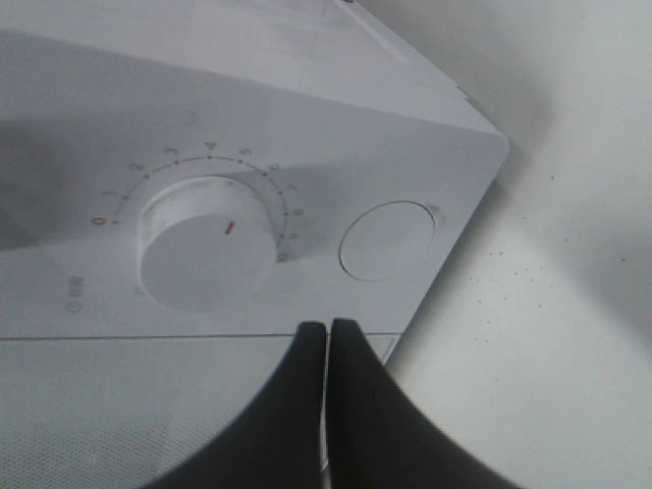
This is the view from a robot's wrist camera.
**Question:** Please tell me the depth of point 282,276 as seen from the camera. No need to be exact. Don't use digits.
**Answer:** seven inches

**Question:** Estimate the camera's range to point 547,240. No need to be exact. Don't use digits.
**Answer:** seven inches

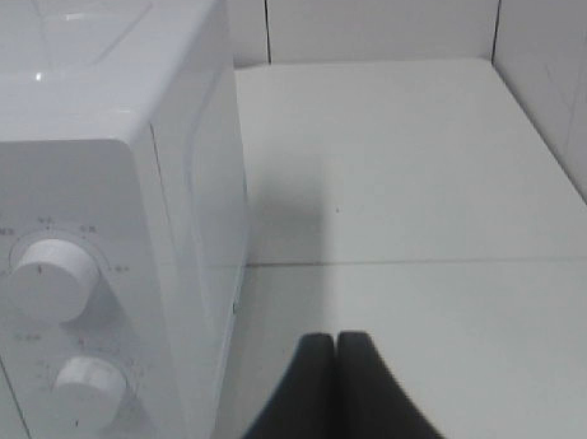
**Question:** Please tell me the depth of point 3,365 as seen from the camera. No need to be exact. Don't use digits.
**Answer:** twelve inches

**Question:** Estimate the camera's range to point 507,247. No need to be exact. Don't use digits.
**Answer:** twenty-one inches

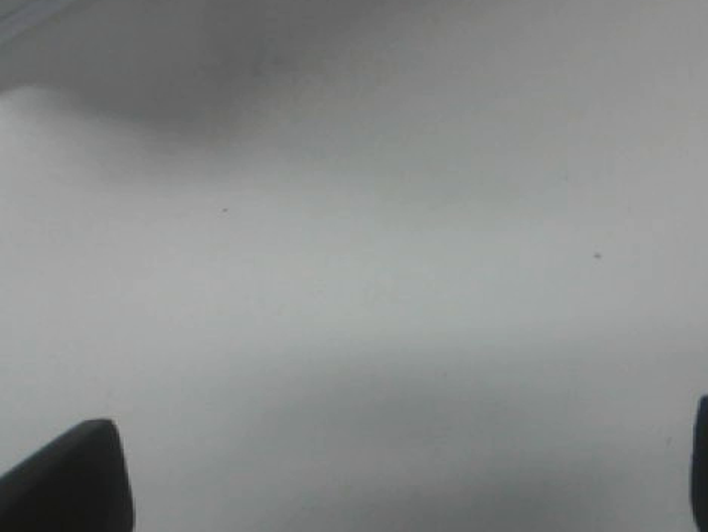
**Question:** Please tell me the depth of point 52,514 as seen from the camera. No need to be exact. Don't use digits.
**Answer:** four inches

**Question:** Estimate the camera's range to point 148,216. No need to be exact. Don't use digits.
**Answer:** nine inches

